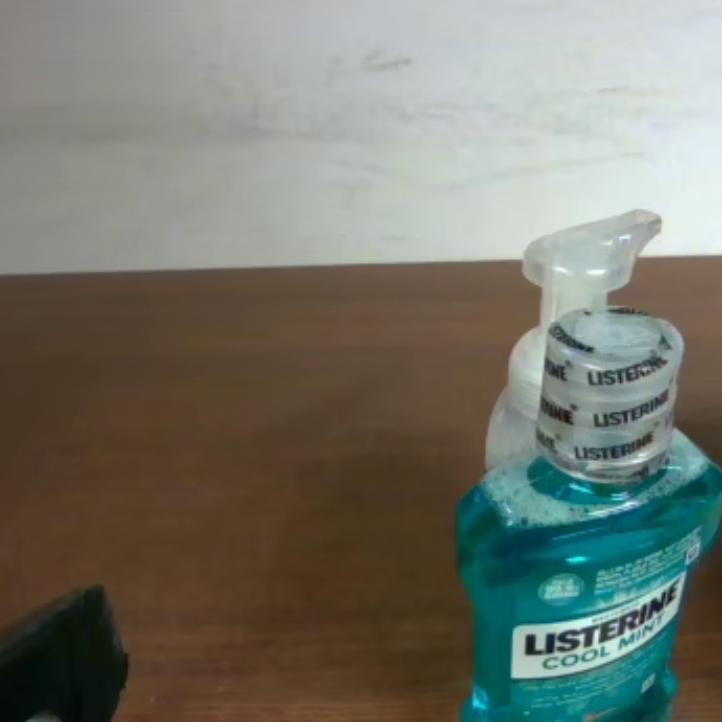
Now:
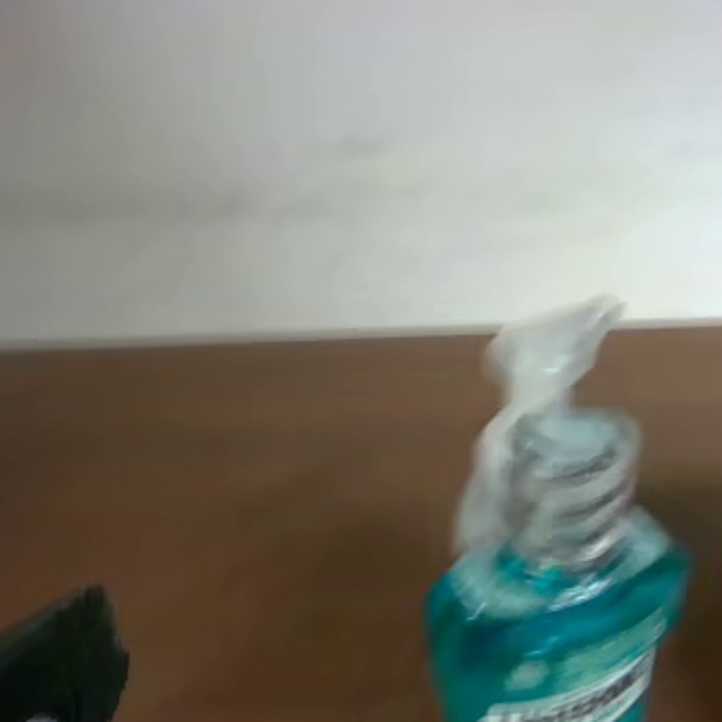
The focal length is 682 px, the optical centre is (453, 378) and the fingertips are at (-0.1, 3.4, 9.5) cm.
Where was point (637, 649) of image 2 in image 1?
[668, 572]
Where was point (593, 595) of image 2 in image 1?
[630, 507]
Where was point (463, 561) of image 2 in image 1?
[495, 473]
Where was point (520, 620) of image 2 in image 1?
[556, 529]
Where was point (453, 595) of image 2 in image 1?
[487, 503]
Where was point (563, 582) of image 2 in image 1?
[600, 495]
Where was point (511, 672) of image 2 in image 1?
[541, 588]
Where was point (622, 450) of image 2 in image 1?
[664, 359]
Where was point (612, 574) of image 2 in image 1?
[652, 488]
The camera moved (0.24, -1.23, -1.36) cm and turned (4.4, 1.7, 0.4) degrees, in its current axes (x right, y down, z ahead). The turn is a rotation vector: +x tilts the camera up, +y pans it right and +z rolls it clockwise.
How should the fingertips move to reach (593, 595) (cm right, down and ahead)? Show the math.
Match in image 1: (630, 507)
Lens distortion: small
With the camera's turn undone = (630, 507) rotated by (-4.4, -1.7, -0.4) degrees = (613, 560)
Disparity in y = 560 - 595 = -35 px
Pixels from centre = 560 - 378 = 182 px
Depth = (focal length * move down - pixels from centre * move ahead) / disparity = (682 * (-1.23) - 182 * (-1.36)) / (-35) = (-838.86 - (-247.52)) / (-35) = -591.34 / (-35) = 16.9 cm
Right of the camera = (x - centre x) * depth / focal length = (593 - 453) * 16.9 / 682 = 3.5 cm
Down from the camera = (y - centre y) * depth / focal length = (595 - 378) * 16.9 / 682 = 5.4 cm
Offset = (right, down, depth) - fingertips = (3.5, 5.4, 16.9) - (-0.1, 3.4, 9.5) = (3.6, 2.0, 7.4) cm
Between the fingers? no
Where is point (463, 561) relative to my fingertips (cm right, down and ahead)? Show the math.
Match in image 1: (495, 473)
Lens distortion: small
With the camera's turn undone = (495, 473) rotated by (-4.4, -1.7, -0.4) degrees = (476, 527)
Disparity in y = 527 - 561 = -34 px
Pixels from centre = 527 - 378 = 149 px
Depth = (focal length * move down - pixels from centre * move ahead) / disparity = (682 * (-1.23) - 149 * (-1.36)) / (-34) = (-838.86 - (-202.64)) / (-34) = -636.22 / (-34) = 18.7 cm
Right of the camera = (x - centre x) * depth / focal length = (463 - 453) * 18.7 / 682 = 0.3 cm
Down from the camera = (y - centre y) * depth / focal length = (561 - 378) * 18.7 / 682 = 5.0 cm
Offset = (right, down, depth) - fingertips = (0.3, 5.0, 18.7) - (-0.1, 3.4, 9.5) = (0.4, 1.6, 9.2) cm
Between the fingers? no
